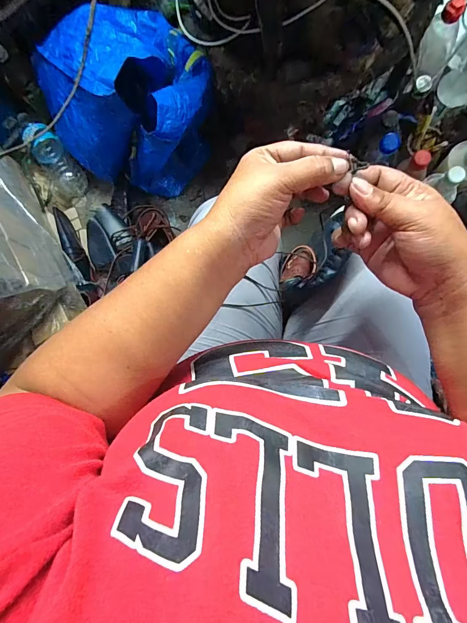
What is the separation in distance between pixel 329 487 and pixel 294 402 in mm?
52

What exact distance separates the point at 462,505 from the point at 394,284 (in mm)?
184

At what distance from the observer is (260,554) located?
13.3cm

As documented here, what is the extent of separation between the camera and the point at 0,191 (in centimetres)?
62.9

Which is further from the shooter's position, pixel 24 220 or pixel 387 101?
pixel 387 101

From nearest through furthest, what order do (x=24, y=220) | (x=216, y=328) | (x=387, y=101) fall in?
(x=216, y=328) < (x=24, y=220) < (x=387, y=101)

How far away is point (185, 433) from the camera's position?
0.177m

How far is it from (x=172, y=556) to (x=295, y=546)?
0.052 m

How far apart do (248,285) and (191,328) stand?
161 millimetres

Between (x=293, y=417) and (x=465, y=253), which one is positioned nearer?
(x=293, y=417)

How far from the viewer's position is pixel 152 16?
0.726 meters

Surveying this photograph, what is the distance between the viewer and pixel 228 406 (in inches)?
7.68

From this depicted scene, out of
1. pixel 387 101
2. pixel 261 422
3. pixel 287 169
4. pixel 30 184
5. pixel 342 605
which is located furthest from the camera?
pixel 30 184

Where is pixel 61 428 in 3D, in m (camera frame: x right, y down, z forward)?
(-0.109, 0.074, 0.212)

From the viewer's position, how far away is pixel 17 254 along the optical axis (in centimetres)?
59.9

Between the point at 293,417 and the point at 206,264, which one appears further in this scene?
the point at 206,264

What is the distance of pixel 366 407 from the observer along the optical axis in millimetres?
209

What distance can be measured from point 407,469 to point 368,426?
29 mm

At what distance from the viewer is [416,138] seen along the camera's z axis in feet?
2.191

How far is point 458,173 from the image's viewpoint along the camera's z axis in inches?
23.60

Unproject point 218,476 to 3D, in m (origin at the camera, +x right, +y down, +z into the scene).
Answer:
(-0.007, 0.078, 0.157)

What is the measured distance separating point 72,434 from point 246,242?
179mm

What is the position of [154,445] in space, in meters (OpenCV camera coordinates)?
(-0.040, 0.068, 0.170)
